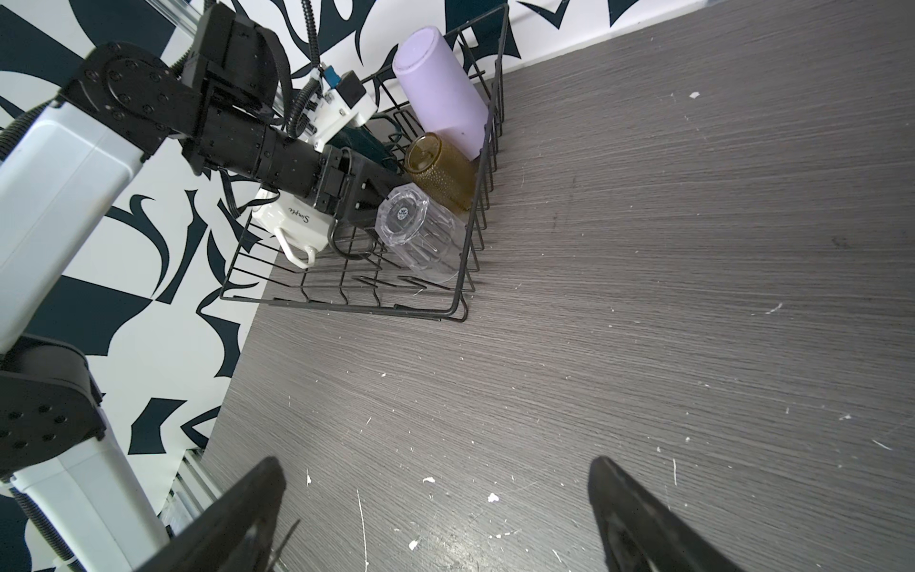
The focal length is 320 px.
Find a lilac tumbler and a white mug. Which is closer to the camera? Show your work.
Lilac tumbler: at (449, 108), depth: about 36.3 cm
White mug: at (287, 217), depth: about 49.5 cm
Depths: 36.3 < 49.5
Closer to the camera: lilac tumbler
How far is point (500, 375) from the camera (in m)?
0.340
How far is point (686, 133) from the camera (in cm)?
31.3
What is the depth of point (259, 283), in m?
0.699
